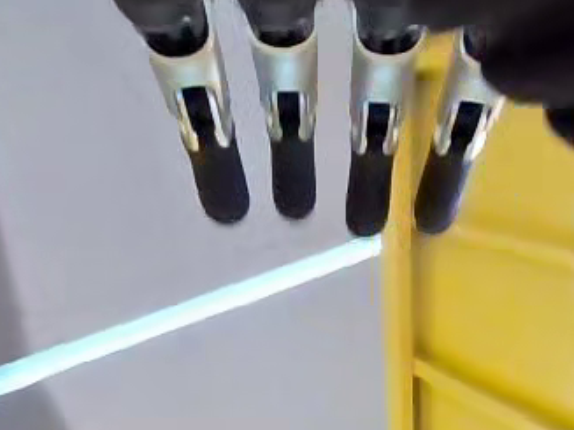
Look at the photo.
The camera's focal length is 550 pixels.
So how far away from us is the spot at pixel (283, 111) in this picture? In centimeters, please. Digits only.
13.5
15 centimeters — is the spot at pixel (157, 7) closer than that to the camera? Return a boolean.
true
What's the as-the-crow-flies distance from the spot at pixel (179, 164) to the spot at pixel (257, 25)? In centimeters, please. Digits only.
58.4
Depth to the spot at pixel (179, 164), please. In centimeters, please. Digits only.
67.6
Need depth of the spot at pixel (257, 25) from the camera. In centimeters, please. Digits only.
10.5
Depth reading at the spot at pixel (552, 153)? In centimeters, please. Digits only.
18.5
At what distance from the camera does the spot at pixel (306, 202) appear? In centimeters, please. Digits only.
15.6
